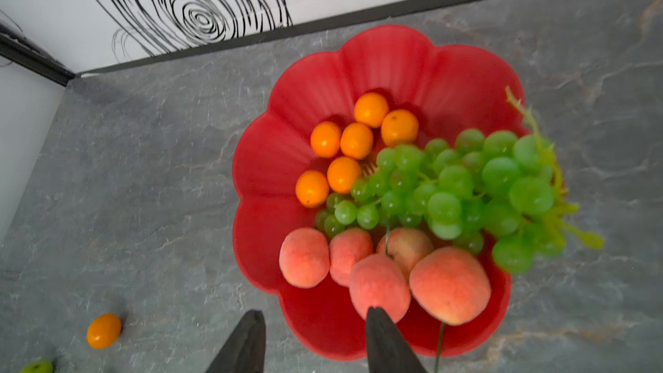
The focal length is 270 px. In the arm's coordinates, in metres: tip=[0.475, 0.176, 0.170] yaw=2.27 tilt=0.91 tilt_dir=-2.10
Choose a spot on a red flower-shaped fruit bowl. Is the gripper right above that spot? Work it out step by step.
Red flower-shaped fruit bowl: at (387, 53)
Where the gripper would land: (368, 302)
Offset right in the image ~ 0.030 m
Offset up in the image ~ 0.193 m
Image right, in the arm's axes = (cos(yaw), sin(yaw)) = (cos(2.27), sin(2.27)) = (-0.644, 0.765)
Image up, in the arm's axes = (-sin(yaw), cos(yaw)) = (-0.765, -0.644)
Move = offset right * image right + offset up * image up = 0.030 * (-0.644, 0.765) + 0.193 * (-0.765, -0.644) = (-0.167, -0.101) m
Goal = tip + move = (0.475, 0.176) + (-0.167, -0.101) = (0.308, 0.075) m
Length of the move = sqrt((-0.167)**2 + (-0.101)**2) = 0.195 m
Lined up (within 0.02 m)? 0.195 >= 0.02, so no
